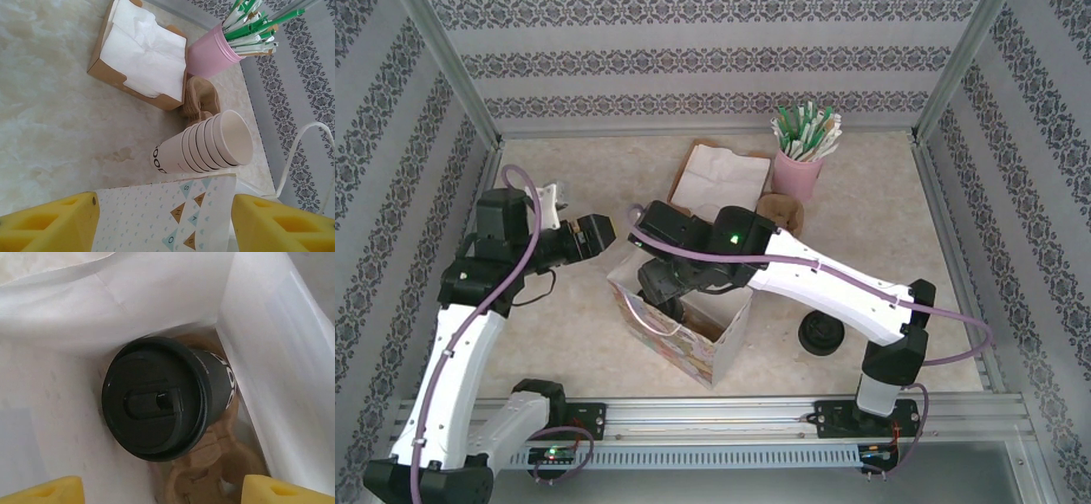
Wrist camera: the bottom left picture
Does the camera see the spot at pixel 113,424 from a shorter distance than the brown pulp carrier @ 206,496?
yes
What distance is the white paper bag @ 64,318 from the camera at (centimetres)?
14.3cm
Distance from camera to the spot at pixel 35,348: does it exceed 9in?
no
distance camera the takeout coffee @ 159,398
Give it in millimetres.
209mm
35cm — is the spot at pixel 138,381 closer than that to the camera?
yes
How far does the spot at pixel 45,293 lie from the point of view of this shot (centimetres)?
11.6cm
